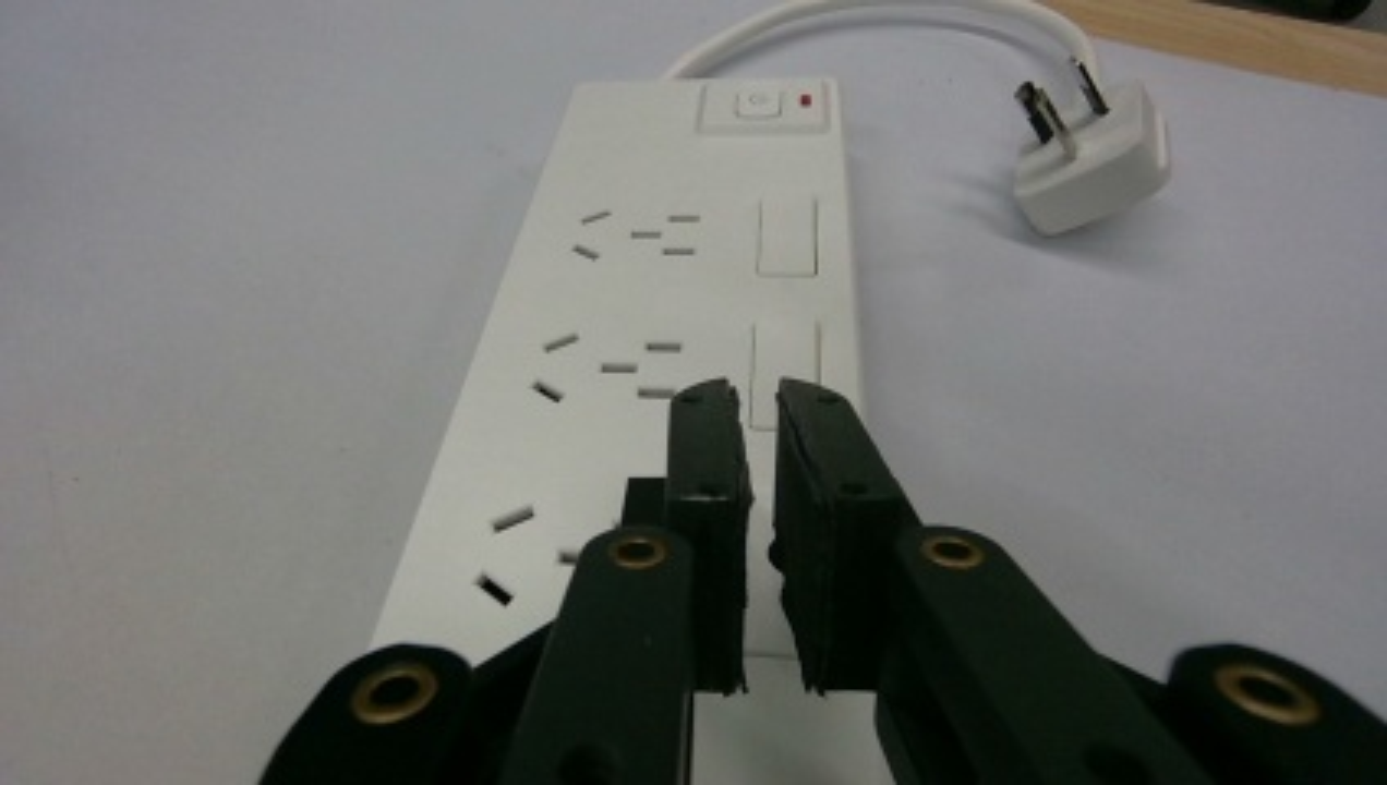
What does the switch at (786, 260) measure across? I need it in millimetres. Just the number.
14
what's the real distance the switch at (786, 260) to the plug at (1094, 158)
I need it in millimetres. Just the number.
87
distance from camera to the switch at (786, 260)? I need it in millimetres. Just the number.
169
